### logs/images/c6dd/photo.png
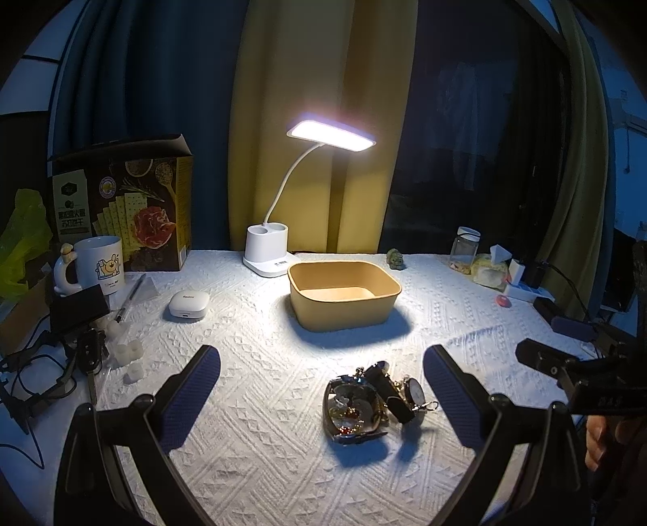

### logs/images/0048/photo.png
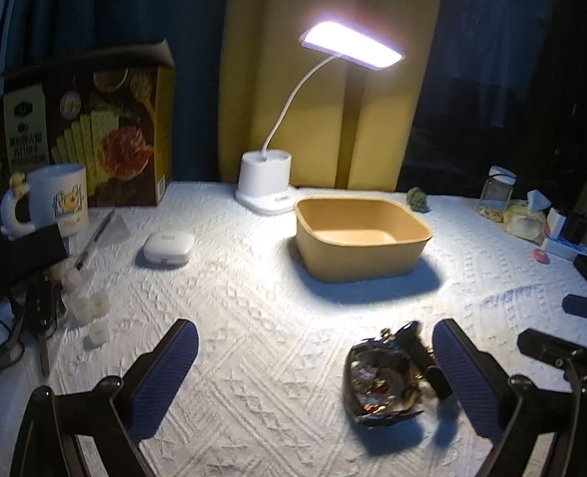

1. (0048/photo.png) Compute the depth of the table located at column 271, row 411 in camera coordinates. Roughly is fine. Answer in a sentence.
The estimated depth of the table located at column 271, row 411 from the camera is 178 mm.
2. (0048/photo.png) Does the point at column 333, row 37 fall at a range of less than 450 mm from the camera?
yes
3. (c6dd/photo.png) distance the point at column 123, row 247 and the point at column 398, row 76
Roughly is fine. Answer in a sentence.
Going straight from the point at column 123, row 247 to the point at column 398, row 76 covers 646 mm.
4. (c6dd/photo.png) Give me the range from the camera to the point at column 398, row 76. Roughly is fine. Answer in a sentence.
The range from the camera to the point at column 398, row 76 is 375 mm.
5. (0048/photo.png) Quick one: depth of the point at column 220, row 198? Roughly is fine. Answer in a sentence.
The image puts the point at column 220, row 198 at a depth of 466 mm.
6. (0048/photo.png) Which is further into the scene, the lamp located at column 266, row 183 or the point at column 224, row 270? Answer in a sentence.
Of the lamp located at column 266, row 183 and the point at column 224, row 270, the more remote from the camera is the lamp located at column 266, row 183.
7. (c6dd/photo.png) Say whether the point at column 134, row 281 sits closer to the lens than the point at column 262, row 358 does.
no
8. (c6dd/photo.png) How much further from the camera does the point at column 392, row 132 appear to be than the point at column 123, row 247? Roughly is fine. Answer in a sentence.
Compared with the point at column 123, row 247, the point at column 392, row 132 is farther from the lens by 92 mm.
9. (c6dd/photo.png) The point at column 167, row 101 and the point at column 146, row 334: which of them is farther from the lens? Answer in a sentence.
Between the point at column 146, row 334 and the point at column 167, row 101, the one that lies farther from the camera is the point at column 167, row 101.
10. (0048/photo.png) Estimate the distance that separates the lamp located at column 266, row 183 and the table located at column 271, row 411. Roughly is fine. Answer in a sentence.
The straight-line distance between the lamp located at column 266, row 183 and the table located at column 271, row 411 is 348 mm.
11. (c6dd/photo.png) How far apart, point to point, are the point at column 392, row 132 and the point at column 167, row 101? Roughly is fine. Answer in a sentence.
A straight line from the point at column 392, row 132 to the point at column 167, row 101 would be 490 mm long.
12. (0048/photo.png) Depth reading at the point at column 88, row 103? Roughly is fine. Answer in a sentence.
The camera is separated from the point at column 88, row 103 by 297 mm.
